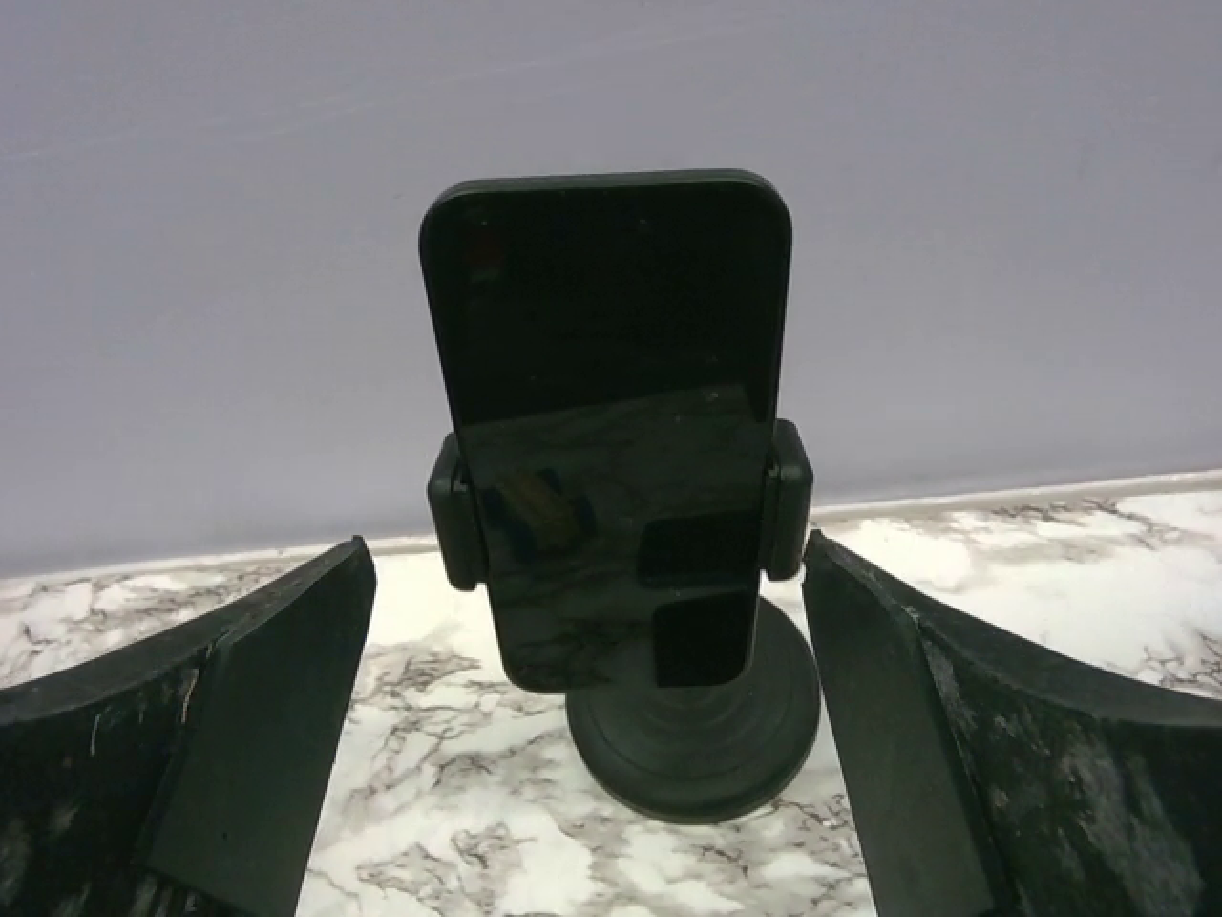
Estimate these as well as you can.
How wide do my fingers need to spread to hold the black phone, in inches? Reply in plain English. Write 'none' for anything that's not in the picture.
Answer: For the black phone, the width is 2.8 in.
